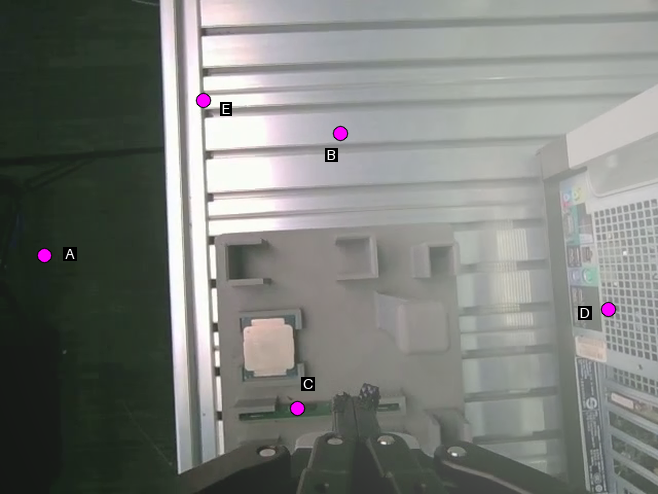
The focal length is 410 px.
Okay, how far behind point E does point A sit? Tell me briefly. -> 81.2 cm.
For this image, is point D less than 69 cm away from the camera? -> Yes.
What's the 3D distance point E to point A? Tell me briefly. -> Roughly 109.9 cm.
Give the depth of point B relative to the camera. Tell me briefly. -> About 38.5 cm from the camera.
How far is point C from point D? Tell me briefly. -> 26.6 cm
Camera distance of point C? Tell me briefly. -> That's 35.2 cm.
